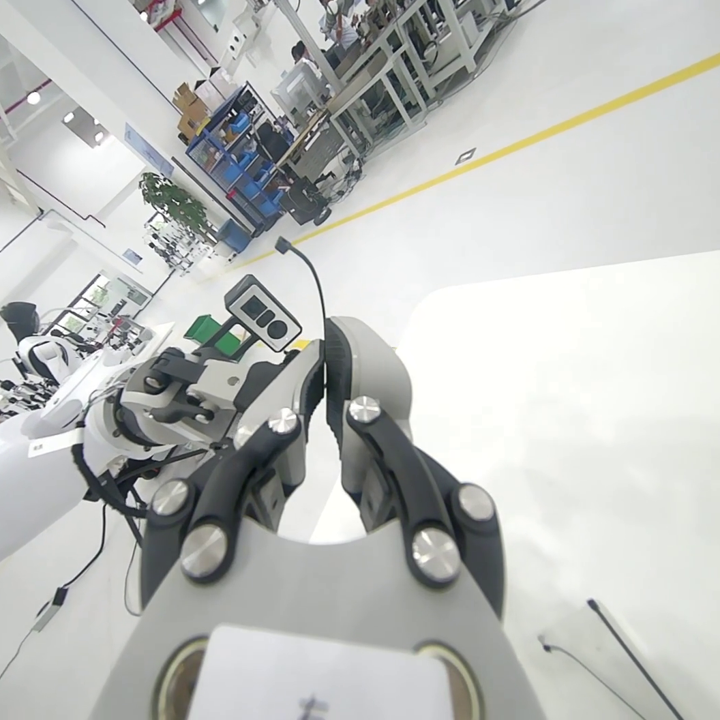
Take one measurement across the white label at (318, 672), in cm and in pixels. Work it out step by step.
Physical span: about 3.5 cm
Edges: (200, 672), (446, 672)
Span in the image = 446 - 200 = 246 px
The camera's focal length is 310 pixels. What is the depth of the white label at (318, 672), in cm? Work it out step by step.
Depth = focal length * physical span / span in the image = 310 * 3.5 / 246 = 4.4 cm
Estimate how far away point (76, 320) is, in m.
5.399
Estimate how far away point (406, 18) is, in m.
2.773
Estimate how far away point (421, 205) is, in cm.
218.7
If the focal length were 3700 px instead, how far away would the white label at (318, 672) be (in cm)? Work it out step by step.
Depth = focal length * physical span / span in the image = 3700 * 3.5 / 246 = 52.6 cm
